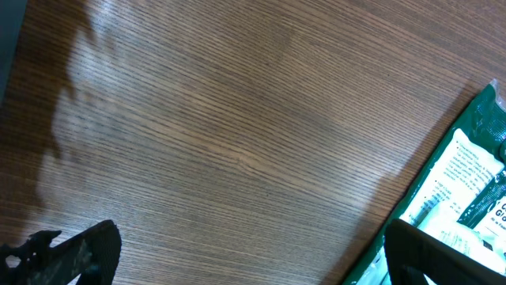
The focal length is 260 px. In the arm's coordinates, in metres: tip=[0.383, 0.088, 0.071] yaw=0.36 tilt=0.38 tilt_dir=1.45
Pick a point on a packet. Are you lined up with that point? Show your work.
Packet: pixel (464, 165)
Going straight down, the gripper lands at: (230, 178)
Offset right in the image ≈ 0.182 m
Offset up in the image ≈ 0.005 m
Image right, in the arm's axes = (cos(yaw), sin(yaw)) = (cos(0.36), sin(0.36)) = (0.936, 0.352)
Image up, in the arm's axes = (-sin(yaw), cos(yaw)) = (-0.352, 0.936)
Move = offset right × image right + offset up × image up = 0.182 × (0.936, 0.352) + 0.005 × (-0.352, 0.936) = (0.169, 0.069) m
Target = tip + move = (0.383, 0.088) + (0.169, 0.069) = (0.552, 0.157) m
Distance to move = √(0.169² + 0.069²) = 0.183 m
Lined up (within 0.02 m)? 0.183 ≥ 0.02, so no
